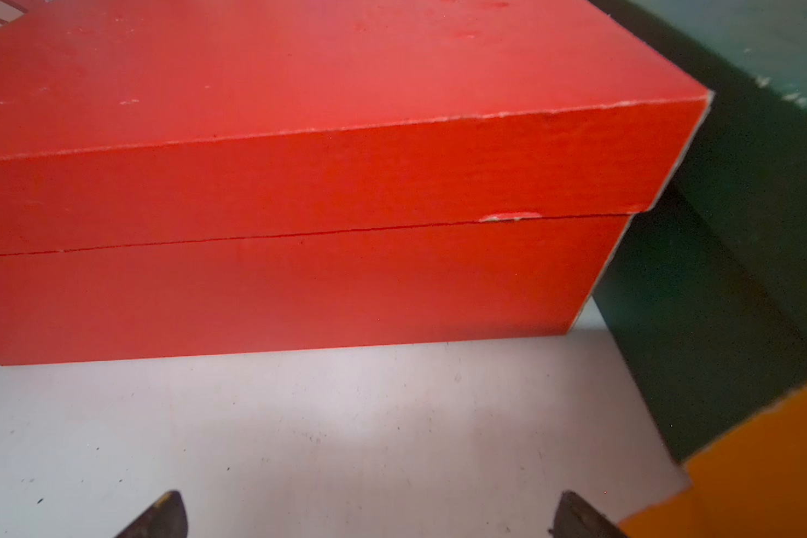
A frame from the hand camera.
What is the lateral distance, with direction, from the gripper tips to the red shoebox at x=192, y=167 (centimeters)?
left by 5.8 cm
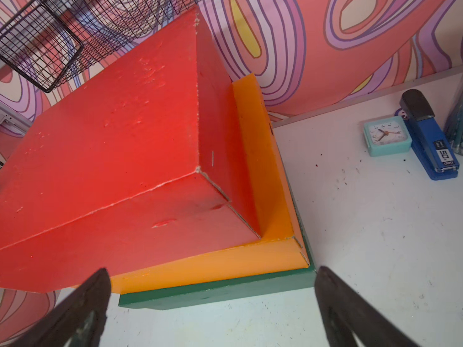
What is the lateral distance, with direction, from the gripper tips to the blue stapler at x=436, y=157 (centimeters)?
right by 35.9 cm
